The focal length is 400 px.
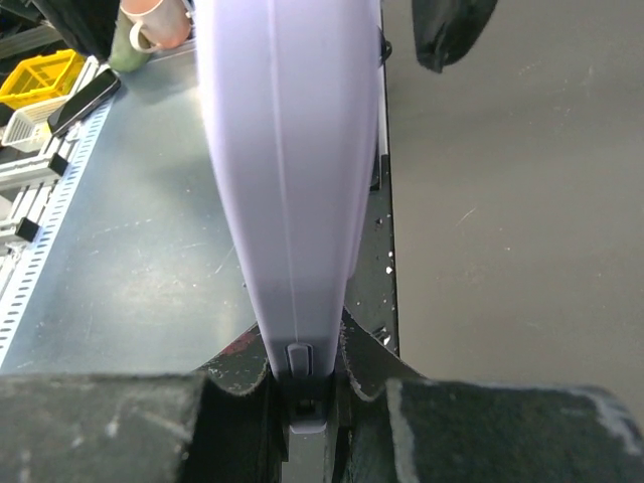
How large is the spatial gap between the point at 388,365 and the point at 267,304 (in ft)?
0.103

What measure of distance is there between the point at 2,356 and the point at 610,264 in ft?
2.138

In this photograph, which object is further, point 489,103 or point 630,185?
point 489,103

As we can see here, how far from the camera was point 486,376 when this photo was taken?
311 mm

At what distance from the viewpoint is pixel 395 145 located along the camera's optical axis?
45.1 centimetres

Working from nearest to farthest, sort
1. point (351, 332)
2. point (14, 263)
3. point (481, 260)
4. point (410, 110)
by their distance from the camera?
point (351, 332), point (481, 260), point (410, 110), point (14, 263)

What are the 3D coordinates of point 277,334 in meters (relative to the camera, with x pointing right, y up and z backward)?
(-0.008, -0.016, -0.071)

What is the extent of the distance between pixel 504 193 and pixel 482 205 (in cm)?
2.5

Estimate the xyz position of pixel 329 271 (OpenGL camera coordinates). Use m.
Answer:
(0.001, -0.004, -0.059)

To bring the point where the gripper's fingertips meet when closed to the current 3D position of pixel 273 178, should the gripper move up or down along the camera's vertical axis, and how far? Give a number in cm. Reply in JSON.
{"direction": "up", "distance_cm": 2.8}

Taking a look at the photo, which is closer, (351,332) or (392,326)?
(351,332)

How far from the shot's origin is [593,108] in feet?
1.297

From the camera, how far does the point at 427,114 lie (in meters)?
0.459

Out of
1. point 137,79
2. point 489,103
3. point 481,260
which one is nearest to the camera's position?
point 481,260

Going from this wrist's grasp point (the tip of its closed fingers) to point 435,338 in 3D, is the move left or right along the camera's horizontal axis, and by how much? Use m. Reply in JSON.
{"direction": "right", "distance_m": 0.101}

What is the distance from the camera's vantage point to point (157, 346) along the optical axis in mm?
411

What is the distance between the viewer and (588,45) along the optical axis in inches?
17.14

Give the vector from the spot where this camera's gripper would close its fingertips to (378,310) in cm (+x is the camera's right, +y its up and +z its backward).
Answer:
(5.6, -4.0, -21.3)

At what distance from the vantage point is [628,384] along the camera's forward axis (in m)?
0.281

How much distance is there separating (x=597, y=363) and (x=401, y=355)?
0.145 meters

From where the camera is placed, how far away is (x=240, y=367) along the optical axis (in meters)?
0.079

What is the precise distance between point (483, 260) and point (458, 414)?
0.351 meters

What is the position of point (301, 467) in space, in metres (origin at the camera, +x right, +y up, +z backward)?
(-0.017, -0.179, -0.315)

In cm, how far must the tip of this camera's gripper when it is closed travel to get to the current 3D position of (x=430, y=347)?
21.9

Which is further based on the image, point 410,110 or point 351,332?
point 410,110

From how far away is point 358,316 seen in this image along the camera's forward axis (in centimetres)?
36.5

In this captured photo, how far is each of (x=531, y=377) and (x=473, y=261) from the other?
10.8 cm
